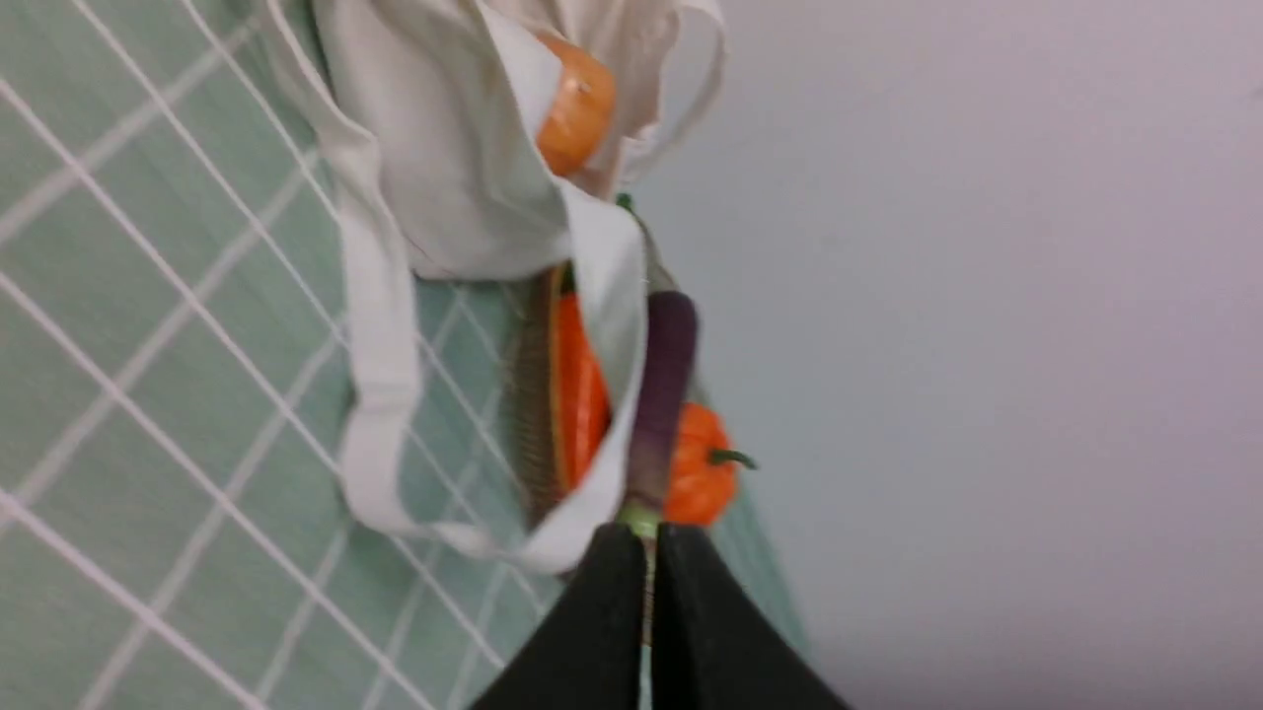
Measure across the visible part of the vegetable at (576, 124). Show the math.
Real size ≈ 4.9 cm
Edge pixels: (576, 46), (576, 173)
Size in pixels = 173 - 46 = 127 px
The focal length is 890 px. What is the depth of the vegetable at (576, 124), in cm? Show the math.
Distance from the camera = focal length · real size / size in pixels = 890 · 4.9 / 127 = 34.3 cm
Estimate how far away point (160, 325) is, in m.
0.243
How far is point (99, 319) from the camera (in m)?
0.226
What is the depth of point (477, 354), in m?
0.400
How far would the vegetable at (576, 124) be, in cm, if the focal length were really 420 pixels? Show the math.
Distance from the camera = focal length · real size / size in pixels = 420 · 4.9 / 127 = 16.2 cm
